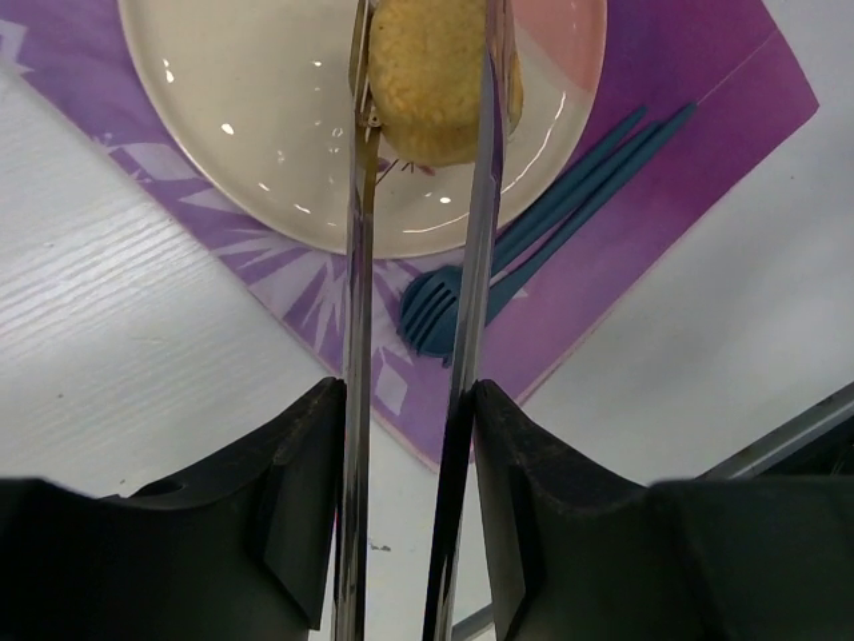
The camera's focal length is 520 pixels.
Query: If one arm comes in from the left edge of the photo and another from the right, which arm is nearer to the plate at pixel (244, 79), right or left?
Result: left
Query: Pulling the plate at pixel (244, 79) toward the side edge of the photo it's closest to: left or right?
Result: left
Query: If you stood beside the camera facing the same way as the lens, which side is the purple placemat at pixel (718, 54) on, right or left?
Result: right
